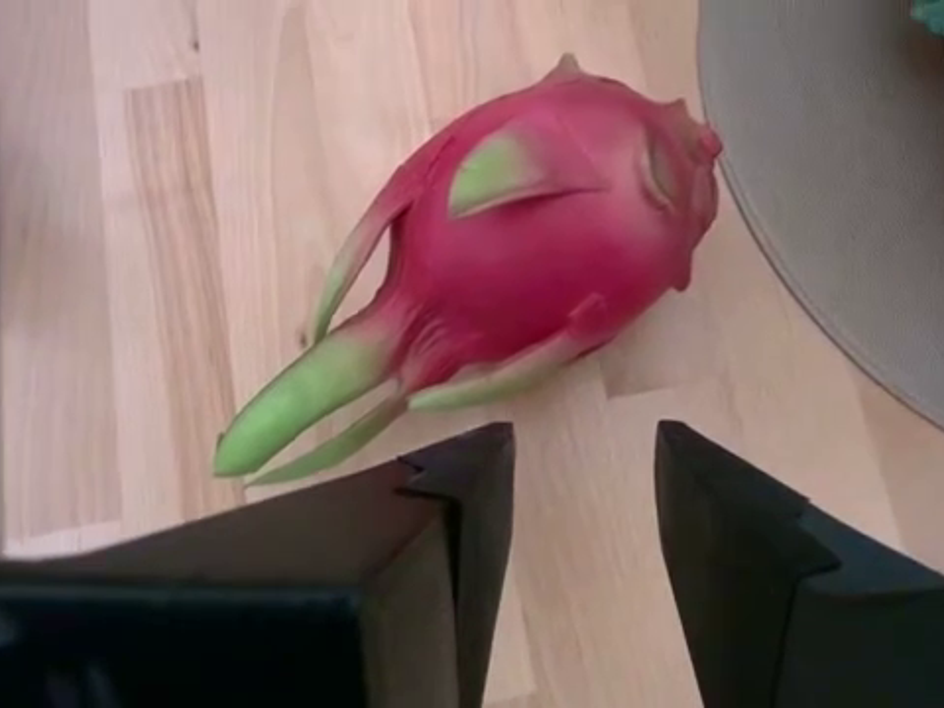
In the camera picture, the vertical way to aim at the dragon fruit @ (543,213) is up.
Looking through the camera, the dragon fruit @ (543,213) is about 6 in away.
